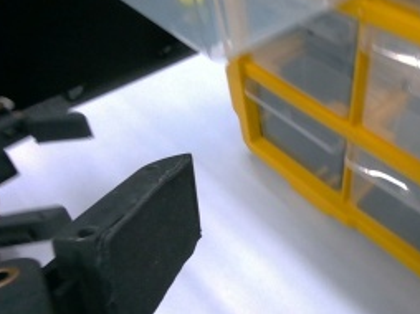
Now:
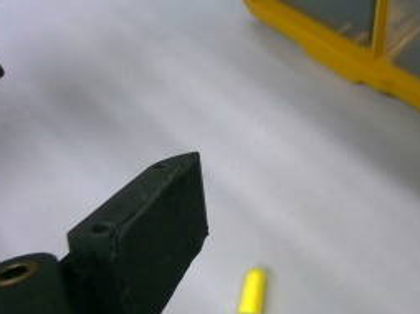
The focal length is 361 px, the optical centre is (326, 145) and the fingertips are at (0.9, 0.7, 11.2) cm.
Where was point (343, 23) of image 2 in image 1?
[321, 166]
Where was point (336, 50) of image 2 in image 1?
[314, 191]
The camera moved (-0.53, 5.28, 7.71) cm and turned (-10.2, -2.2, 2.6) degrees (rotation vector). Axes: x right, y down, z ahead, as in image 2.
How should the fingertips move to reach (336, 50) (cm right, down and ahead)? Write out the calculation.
In image 1: (314, 191)
Lens distortion: small
Without the rotation = (314, 191) rotated by (10.2, 2.2, -2.6) degrees = (329, 127)
Shift in y = 127 - 50 = 77 px
Pixels from centre = 127 - 145 = -18 px
Depth = (focal length * move down - pixels from centre * move ahead) / shift = (361 * 5.28 - (-18) * 7.71) / 77 = (1906.08 - (-138.78)) / 77 = 2044.86 / 77 = 26.6 cm
Right of the camera = (x - centre x) * depth / focal length = (336 - 326) * 26.6 / 361 = 0.7 cm
Down from the camera = (y - centre y) * depth / focal length = (50 - 145) * 26.6 / 361 = -7.0 cm
From the fingertips = (right, down, depth) - fingertips = (0.7, -7.0, 26.6) - (0.9, 0.7, 11.2) = (-0.2, -7.7, 15.4) cm
Between the fingers? no
